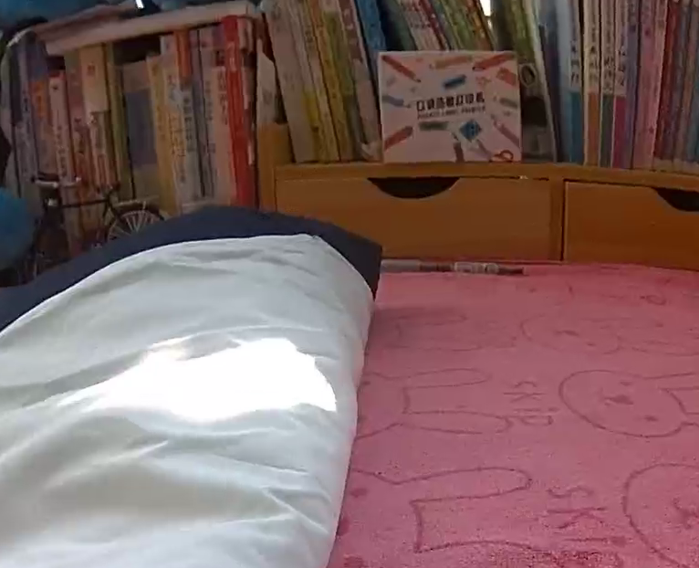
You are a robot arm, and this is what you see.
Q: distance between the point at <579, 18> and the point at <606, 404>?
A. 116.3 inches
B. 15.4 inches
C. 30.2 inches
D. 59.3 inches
B.
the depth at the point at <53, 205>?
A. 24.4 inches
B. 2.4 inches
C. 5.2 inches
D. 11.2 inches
A.
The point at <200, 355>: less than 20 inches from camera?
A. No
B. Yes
B.
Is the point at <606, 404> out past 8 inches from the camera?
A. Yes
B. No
A.
